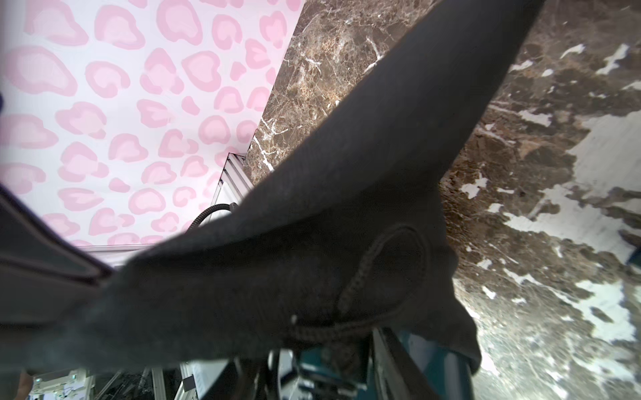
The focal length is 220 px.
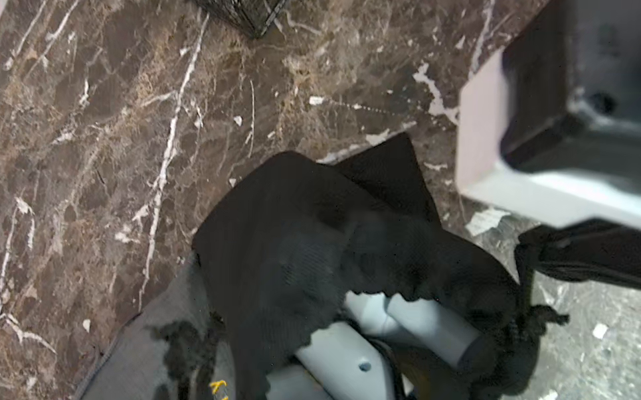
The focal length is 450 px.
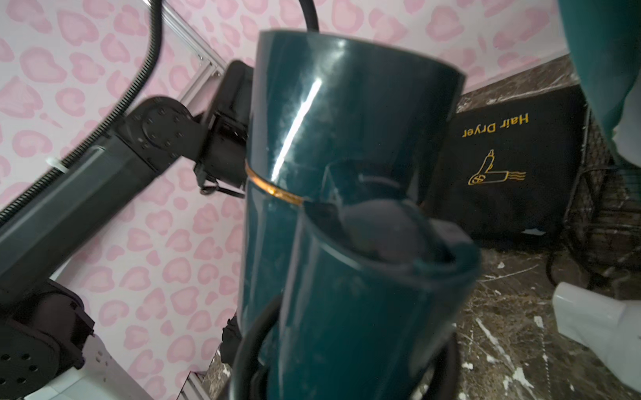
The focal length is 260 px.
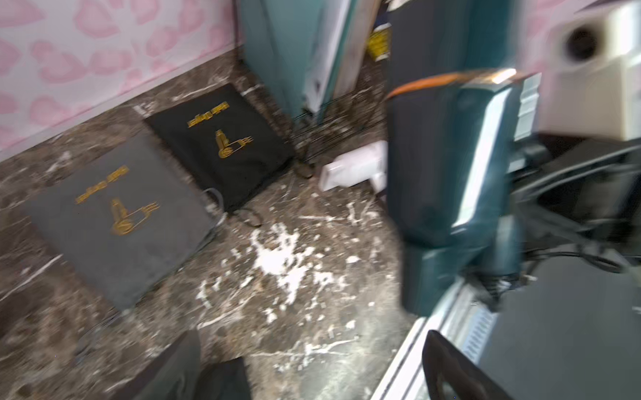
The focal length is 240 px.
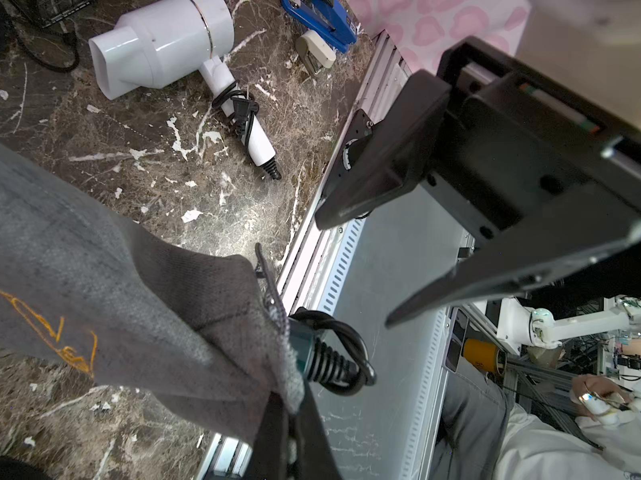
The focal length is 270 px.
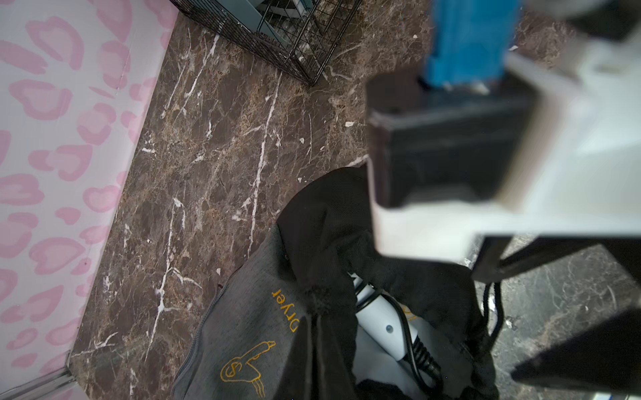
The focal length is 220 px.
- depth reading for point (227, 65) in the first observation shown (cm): 47.8
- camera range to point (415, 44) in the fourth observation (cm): 12.4
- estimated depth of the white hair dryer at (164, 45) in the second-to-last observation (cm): 25.7
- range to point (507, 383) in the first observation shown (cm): 18.5
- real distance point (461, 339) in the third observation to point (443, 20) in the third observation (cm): 50.5
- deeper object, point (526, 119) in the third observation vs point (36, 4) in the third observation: point (36, 4) in the third observation
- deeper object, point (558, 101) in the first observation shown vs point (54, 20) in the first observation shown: point (54, 20) in the first observation shown
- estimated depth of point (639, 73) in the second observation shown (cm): 9.5
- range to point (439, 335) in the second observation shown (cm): 24.3
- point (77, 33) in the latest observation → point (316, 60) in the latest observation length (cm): 39.1
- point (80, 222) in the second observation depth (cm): 40.2
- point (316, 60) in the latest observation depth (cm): 31.7
